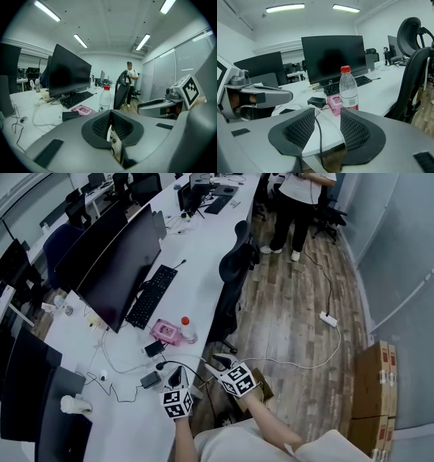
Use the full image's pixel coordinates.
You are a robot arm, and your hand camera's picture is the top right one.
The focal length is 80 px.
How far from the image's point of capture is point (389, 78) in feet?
1.923

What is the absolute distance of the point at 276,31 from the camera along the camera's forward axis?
7.615ft

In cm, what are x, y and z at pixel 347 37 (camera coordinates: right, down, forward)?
(19.1, -43.4, 57.2)

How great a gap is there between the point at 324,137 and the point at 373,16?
402.5 centimetres

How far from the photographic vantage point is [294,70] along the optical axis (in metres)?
3.091

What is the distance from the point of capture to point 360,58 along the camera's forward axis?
68.1 centimetres

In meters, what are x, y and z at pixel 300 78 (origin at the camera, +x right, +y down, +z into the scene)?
(-1.061, -0.339, 3.231)

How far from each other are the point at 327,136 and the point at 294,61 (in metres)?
3.303

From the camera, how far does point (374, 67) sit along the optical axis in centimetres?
92.7

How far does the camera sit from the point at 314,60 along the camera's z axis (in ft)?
1.790

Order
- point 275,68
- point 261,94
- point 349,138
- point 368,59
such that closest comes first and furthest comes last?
point 349,138 < point 261,94 < point 275,68 < point 368,59

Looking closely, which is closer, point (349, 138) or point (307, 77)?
point (349, 138)

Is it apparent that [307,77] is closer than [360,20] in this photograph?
Yes

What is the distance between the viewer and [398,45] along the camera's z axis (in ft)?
0.666

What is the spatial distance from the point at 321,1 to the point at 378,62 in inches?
111.26

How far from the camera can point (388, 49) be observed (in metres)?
2.146

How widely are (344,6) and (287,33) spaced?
237.2 cm
